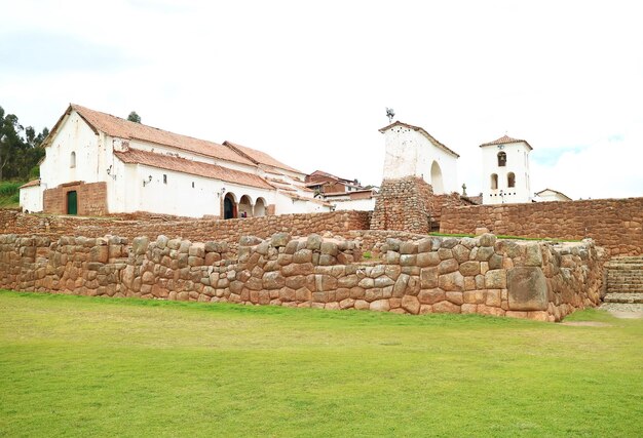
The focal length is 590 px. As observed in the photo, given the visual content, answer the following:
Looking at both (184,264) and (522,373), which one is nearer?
(522,373)

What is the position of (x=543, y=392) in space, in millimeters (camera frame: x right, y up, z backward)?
(1689, -1319, -4512)

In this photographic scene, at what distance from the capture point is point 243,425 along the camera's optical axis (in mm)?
3861

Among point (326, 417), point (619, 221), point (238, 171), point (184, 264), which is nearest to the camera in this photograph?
point (326, 417)

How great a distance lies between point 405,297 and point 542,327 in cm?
240

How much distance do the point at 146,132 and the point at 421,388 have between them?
38469 mm

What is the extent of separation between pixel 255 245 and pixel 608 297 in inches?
357

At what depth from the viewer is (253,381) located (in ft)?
16.2

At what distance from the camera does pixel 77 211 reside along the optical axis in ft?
127

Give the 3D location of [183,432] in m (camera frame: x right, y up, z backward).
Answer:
(-0.87, -1.35, -3.75)

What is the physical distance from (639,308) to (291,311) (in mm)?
7580

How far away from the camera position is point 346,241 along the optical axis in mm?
10969

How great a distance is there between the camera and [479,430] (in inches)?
146

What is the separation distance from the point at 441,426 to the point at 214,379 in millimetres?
2094

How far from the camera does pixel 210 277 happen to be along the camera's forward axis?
11898 millimetres

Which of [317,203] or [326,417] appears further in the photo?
[317,203]

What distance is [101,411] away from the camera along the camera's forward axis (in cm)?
415

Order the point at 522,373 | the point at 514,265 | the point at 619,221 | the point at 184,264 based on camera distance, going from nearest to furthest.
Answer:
the point at 522,373 → the point at 514,265 → the point at 184,264 → the point at 619,221

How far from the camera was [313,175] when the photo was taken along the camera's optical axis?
61656 millimetres

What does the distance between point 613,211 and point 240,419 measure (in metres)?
20.1

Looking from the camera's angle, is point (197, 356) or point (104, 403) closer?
point (104, 403)

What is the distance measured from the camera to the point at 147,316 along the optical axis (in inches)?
386

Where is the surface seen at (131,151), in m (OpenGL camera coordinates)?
(-12.01, 4.29, -37.62)
